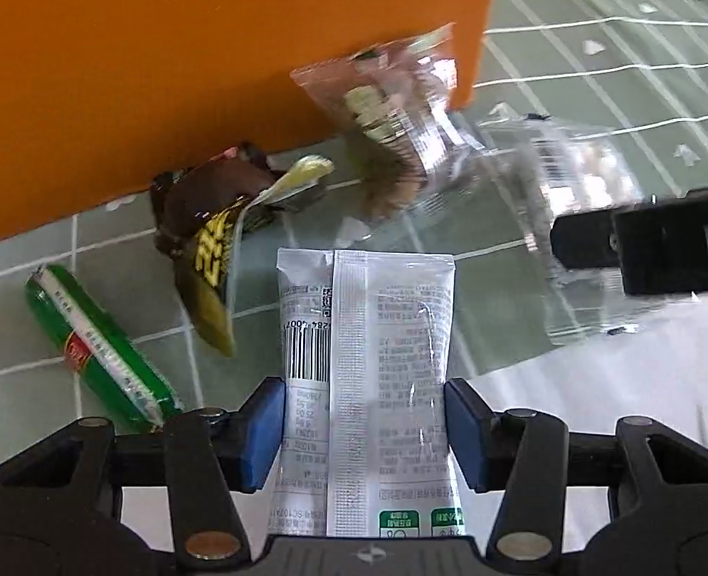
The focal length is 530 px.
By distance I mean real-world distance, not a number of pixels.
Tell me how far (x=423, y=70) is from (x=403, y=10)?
2.6 cm

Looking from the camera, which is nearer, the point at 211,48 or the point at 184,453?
the point at 184,453

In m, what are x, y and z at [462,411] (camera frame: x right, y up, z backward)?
(0.026, -0.030, -0.125)

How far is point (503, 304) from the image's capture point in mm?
198

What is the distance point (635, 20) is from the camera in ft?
1.025

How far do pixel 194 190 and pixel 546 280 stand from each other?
141 millimetres

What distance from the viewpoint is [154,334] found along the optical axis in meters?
0.191

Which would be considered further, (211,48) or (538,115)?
(538,115)

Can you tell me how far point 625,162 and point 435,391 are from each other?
170 millimetres

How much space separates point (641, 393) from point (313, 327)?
0.125m

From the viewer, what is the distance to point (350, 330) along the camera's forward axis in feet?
0.531

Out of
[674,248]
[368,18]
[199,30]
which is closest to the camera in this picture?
[674,248]

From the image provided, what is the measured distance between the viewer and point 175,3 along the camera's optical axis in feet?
0.509

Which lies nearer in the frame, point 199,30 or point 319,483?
point 319,483

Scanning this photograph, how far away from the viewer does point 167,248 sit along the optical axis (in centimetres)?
20.3

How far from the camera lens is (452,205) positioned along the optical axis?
221 millimetres

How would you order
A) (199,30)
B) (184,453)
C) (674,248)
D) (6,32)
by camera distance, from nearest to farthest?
(184,453) → (674,248) → (6,32) → (199,30)

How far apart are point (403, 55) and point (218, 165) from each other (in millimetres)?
85

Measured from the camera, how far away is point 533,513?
0.221 ft

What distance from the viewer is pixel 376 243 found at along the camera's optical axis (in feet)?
0.697

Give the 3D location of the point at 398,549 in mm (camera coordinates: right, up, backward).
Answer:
(6, -34, -63)

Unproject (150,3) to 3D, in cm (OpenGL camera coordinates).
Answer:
(-6.9, 9.5, -15.1)

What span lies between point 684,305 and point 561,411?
80 millimetres
